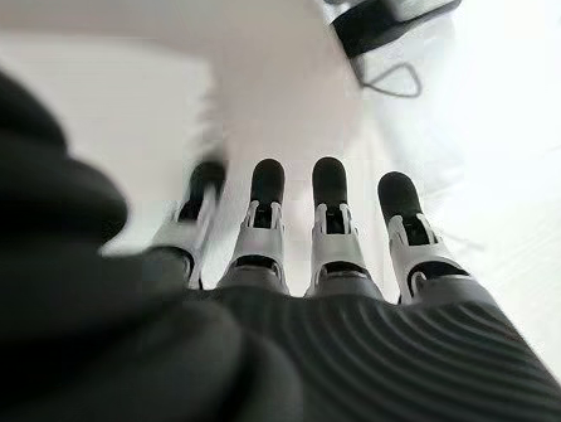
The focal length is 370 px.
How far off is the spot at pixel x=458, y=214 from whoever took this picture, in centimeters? 55.1 centimetres
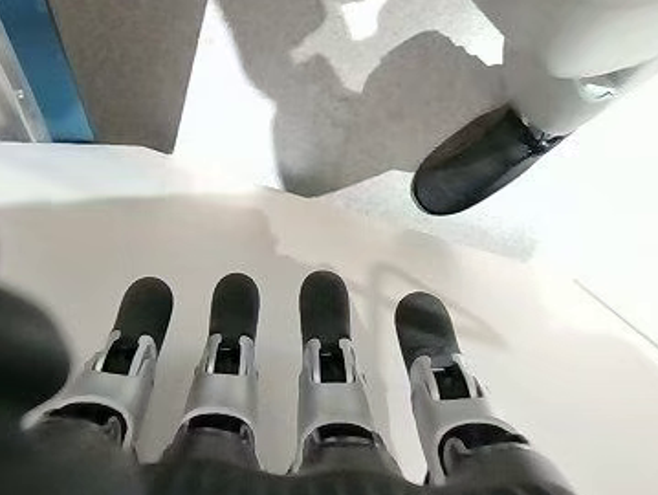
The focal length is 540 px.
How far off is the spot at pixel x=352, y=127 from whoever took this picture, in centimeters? 58.0 centimetres
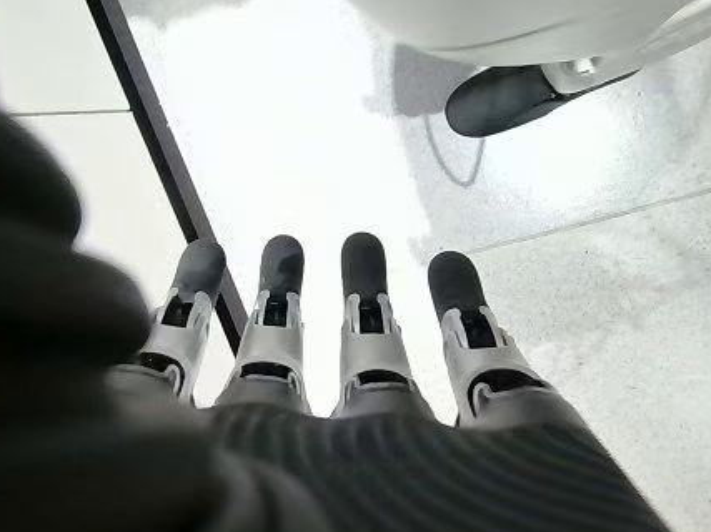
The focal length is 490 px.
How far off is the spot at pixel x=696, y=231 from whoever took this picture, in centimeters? 55.2 centimetres
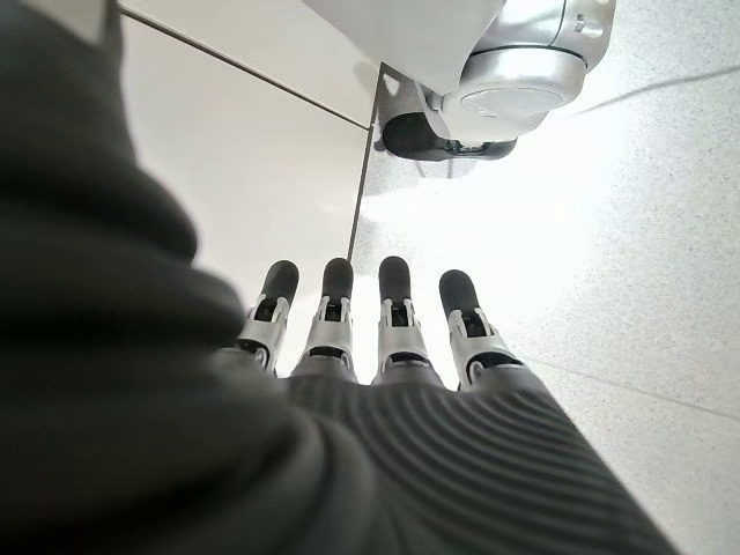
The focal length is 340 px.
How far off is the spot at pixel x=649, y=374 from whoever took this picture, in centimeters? 49.4 centimetres
